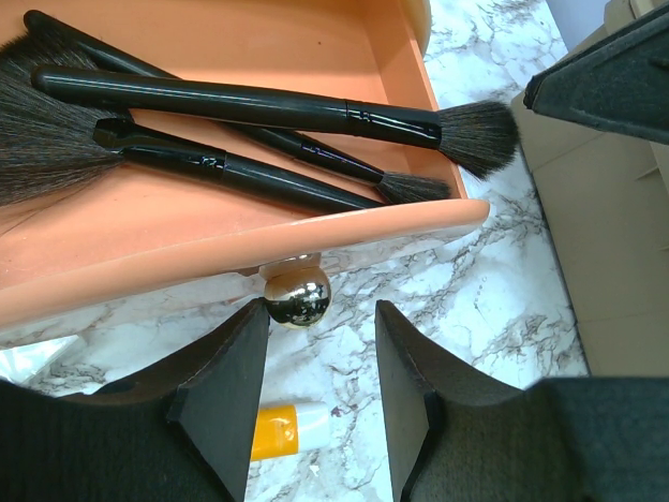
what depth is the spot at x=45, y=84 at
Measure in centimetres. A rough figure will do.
About 14 cm.
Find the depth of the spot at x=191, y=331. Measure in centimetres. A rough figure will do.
It's 32 cm away.
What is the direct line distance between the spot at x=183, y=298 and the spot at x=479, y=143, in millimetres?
They're about 139 mm apart.
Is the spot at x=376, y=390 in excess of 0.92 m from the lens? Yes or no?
no
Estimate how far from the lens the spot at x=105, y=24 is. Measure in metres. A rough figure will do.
0.16 m, roughly.
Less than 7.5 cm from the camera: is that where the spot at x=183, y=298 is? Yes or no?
no
